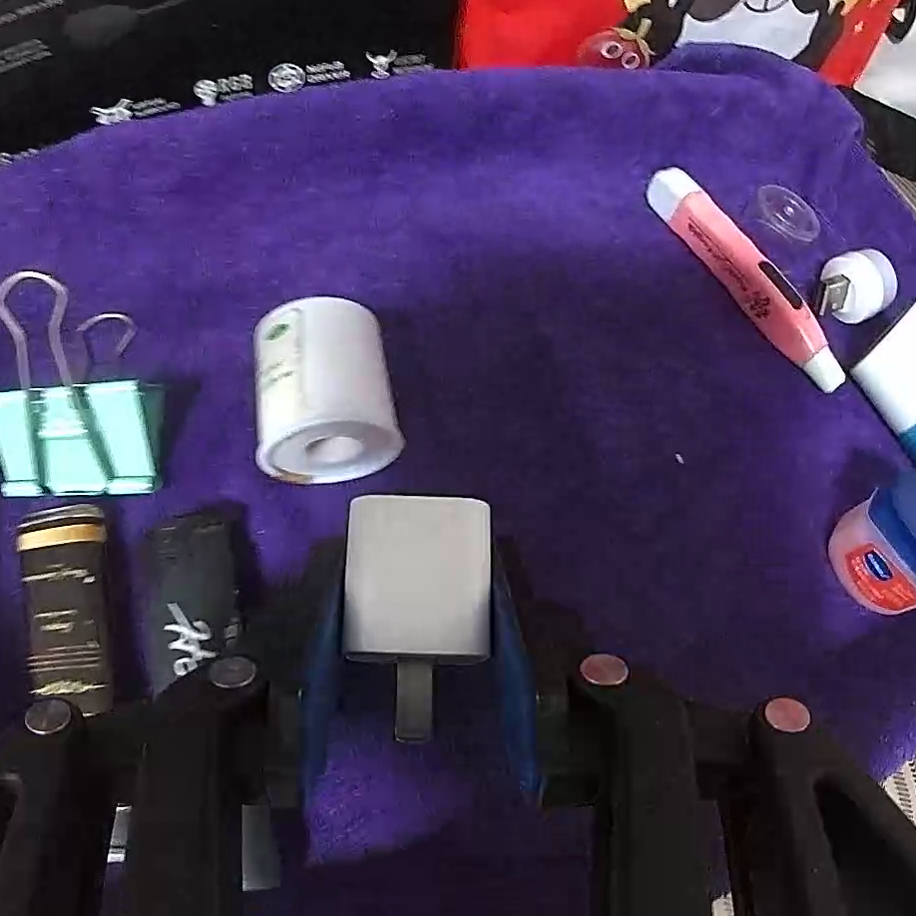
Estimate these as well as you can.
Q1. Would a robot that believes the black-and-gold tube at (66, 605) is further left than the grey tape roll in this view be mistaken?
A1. No.

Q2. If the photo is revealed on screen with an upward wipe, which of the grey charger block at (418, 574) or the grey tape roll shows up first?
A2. The grey charger block.

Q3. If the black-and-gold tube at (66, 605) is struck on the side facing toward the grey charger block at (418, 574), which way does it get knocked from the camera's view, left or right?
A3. Left.

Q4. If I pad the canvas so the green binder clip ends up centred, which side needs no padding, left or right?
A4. Right.

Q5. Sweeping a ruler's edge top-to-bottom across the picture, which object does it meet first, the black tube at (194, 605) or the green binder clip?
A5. The green binder clip.

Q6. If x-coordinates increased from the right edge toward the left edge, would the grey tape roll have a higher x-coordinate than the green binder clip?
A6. No.

